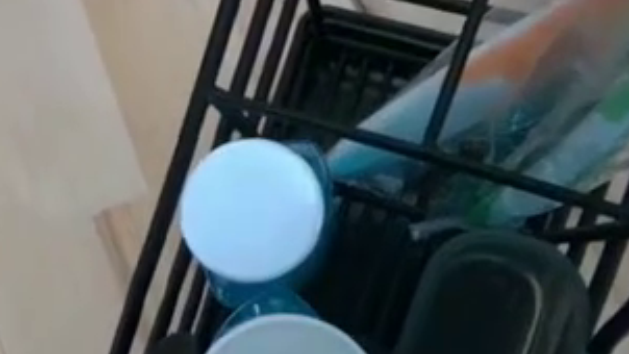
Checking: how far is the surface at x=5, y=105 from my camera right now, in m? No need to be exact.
About 0.22 m.
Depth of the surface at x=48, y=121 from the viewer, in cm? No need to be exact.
About 22 cm.
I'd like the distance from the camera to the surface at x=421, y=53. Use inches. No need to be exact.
About 8 in.
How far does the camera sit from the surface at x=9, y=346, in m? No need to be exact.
About 0.21 m.
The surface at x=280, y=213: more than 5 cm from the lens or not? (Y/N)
Y.
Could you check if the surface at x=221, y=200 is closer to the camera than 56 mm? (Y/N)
N.
